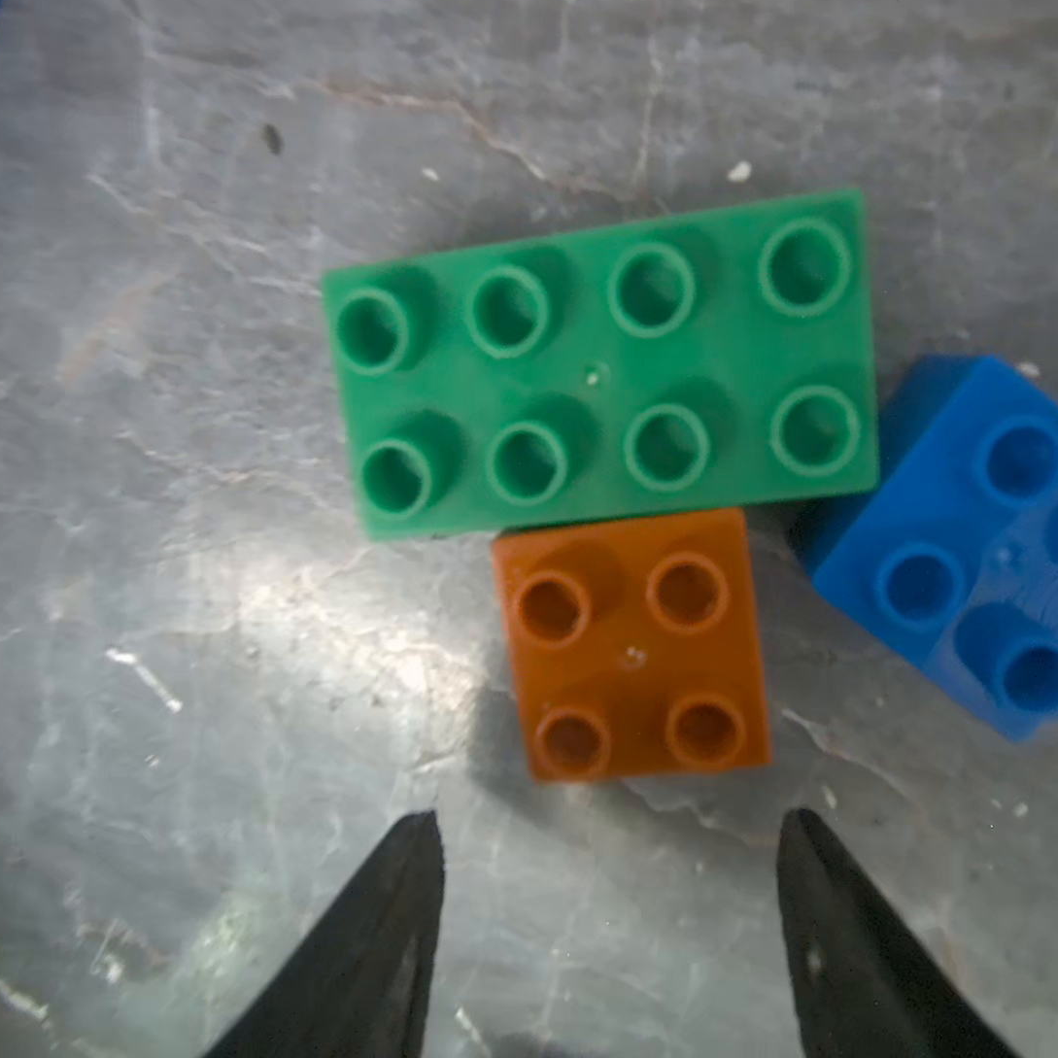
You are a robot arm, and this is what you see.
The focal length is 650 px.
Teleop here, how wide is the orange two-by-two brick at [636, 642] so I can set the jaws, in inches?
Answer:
1.2 inches
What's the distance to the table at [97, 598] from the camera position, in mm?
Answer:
111 millimetres
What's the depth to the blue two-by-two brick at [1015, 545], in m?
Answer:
0.074 metres
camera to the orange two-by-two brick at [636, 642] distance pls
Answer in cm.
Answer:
8.0 centimetres
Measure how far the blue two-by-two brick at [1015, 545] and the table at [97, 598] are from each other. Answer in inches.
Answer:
5.5 inches
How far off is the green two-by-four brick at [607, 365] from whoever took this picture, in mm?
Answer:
75 millimetres
